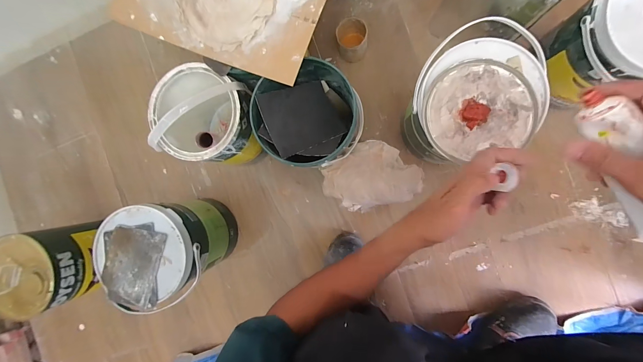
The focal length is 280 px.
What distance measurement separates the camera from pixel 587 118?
0.242 metres

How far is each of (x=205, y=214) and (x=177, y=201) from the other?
14.4 cm

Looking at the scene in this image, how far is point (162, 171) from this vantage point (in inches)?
26.72

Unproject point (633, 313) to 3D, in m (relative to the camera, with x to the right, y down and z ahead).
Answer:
(0.624, 0.265, 0.555)

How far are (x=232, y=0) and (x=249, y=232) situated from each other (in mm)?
463

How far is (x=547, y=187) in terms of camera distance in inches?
22.74

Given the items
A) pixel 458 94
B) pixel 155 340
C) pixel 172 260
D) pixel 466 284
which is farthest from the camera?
pixel 155 340

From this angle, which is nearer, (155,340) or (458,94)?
(458,94)

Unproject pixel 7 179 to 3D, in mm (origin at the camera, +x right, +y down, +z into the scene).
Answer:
(-771, -3, 682)

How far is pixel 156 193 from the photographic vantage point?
683mm

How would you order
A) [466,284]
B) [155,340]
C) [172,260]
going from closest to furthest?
1. [172,260]
2. [466,284]
3. [155,340]

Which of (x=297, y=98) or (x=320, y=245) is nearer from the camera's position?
(x=297, y=98)

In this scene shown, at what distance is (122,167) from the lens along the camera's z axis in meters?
0.700

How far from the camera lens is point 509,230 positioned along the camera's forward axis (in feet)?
1.919

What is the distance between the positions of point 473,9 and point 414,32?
14.7 centimetres

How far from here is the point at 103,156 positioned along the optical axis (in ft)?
2.284

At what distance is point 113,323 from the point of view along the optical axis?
2.184ft

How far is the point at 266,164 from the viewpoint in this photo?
0.657 metres

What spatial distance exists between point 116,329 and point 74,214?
0.999 feet

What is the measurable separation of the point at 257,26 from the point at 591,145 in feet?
1.443

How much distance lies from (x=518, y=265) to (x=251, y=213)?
1.940 feet

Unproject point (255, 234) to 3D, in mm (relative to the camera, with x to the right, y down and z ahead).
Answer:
(-156, 126, 655)
